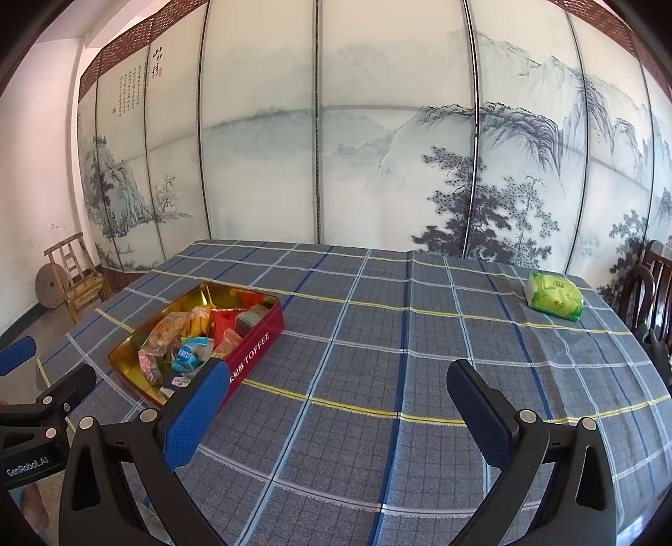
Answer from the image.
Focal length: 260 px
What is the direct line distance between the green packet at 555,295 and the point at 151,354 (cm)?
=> roughly 71.3 centimetres
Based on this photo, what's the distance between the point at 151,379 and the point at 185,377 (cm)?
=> roughly 5.6 centimetres
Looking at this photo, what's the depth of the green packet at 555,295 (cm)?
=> I'd say 38.8 centimetres.
